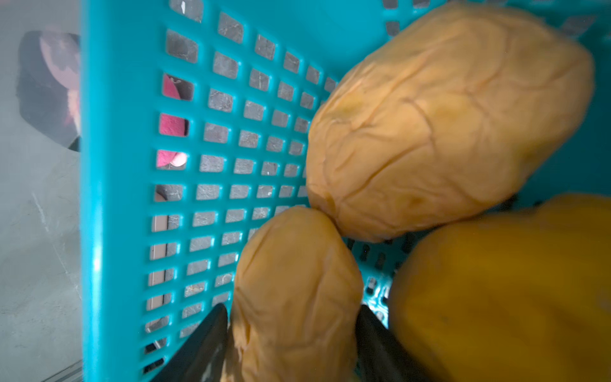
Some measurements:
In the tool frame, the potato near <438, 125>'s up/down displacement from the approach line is 7.7 centimetres up.
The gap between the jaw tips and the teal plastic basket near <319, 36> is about 11.0 centimetres.
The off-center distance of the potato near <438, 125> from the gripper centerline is 3.9 centimetres to the right.
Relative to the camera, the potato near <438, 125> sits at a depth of 5.8 centimetres.
